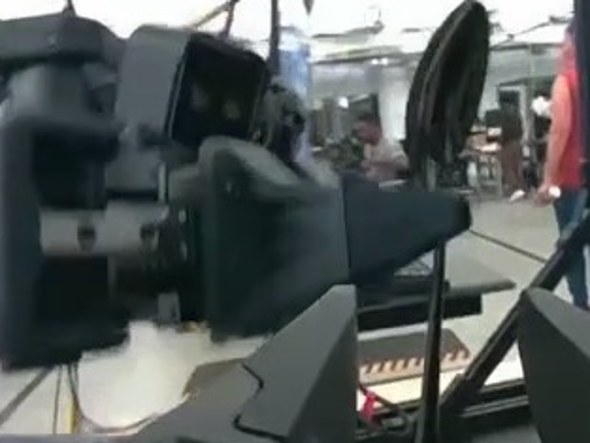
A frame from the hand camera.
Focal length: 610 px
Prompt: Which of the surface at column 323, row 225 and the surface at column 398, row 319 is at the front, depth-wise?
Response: the surface at column 323, row 225

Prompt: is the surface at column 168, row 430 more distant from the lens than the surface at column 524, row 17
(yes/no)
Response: no

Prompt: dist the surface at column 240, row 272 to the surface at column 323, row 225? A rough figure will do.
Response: around 29 mm

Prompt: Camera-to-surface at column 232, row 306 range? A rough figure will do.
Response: around 190 mm

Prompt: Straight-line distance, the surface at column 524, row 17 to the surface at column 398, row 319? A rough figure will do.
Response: around 4304 mm

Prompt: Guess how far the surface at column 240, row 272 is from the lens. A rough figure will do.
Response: around 192 mm

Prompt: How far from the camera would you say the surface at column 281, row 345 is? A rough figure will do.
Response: around 81 mm

